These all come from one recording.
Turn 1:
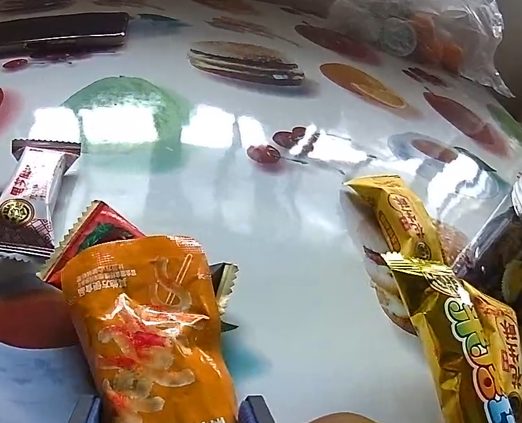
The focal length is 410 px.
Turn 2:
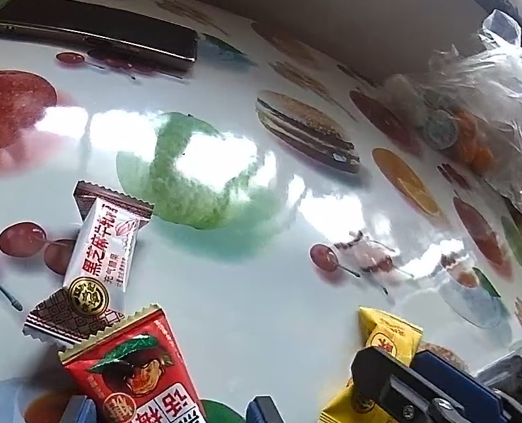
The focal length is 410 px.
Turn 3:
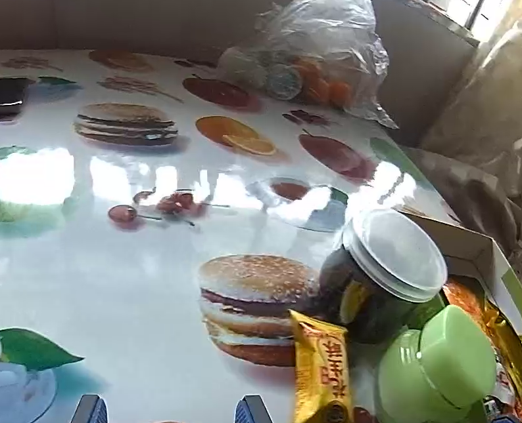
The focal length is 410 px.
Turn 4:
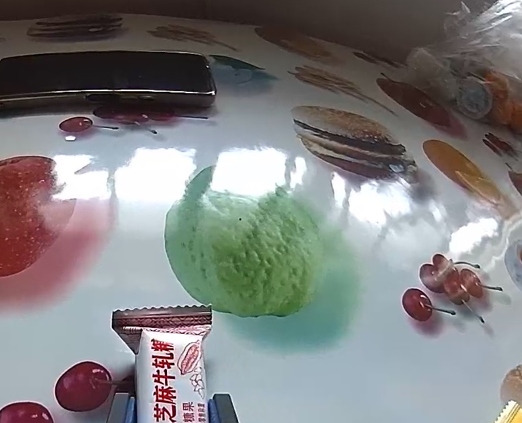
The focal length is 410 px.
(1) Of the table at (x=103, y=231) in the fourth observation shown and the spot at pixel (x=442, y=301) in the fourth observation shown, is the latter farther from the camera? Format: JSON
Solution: {"value": true}
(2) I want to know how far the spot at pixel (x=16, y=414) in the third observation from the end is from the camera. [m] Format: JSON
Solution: {"value_m": 0.098}
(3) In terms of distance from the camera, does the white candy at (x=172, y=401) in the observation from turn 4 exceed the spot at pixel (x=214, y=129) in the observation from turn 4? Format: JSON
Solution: {"value": false}
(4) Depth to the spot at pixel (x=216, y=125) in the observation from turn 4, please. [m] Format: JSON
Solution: {"value_m": 0.244}
